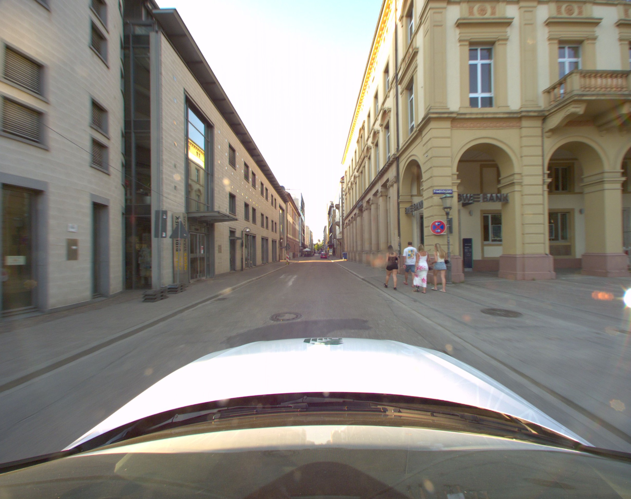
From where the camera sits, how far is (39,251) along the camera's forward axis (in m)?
6.09

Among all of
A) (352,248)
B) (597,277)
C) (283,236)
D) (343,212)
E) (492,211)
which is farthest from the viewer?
(343,212)

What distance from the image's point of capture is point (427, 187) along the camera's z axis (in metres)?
10.5

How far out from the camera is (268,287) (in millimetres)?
10192

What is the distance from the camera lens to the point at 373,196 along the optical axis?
20.7 metres

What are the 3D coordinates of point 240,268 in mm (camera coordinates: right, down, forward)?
(-6551, 1623, 19473)

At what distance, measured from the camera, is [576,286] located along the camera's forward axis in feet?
25.3

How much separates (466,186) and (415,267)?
9149 mm

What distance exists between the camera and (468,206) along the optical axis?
46.9ft

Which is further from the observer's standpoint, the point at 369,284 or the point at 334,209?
the point at 334,209

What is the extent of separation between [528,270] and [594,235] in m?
3.89

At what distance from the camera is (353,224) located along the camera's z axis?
34795 mm

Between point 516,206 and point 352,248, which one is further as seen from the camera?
point 352,248

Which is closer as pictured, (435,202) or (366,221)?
(435,202)

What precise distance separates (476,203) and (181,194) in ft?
53.8

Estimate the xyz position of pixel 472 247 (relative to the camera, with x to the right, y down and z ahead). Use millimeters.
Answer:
(9001, -15, 13967)

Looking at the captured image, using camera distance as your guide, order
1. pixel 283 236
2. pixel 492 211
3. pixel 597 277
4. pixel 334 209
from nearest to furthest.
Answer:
pixel 597 277
pixel 492 211
pixel 283 236
pixel 334 209

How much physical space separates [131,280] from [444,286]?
1268cm

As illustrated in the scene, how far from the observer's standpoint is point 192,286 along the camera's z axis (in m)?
10.5

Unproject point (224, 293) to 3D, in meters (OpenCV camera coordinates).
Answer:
(-3.88, 1.82, 9.62)

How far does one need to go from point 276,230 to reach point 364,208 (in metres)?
17.1

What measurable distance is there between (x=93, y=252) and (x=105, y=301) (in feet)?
5.16

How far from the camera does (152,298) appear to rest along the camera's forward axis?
7597 millimetres
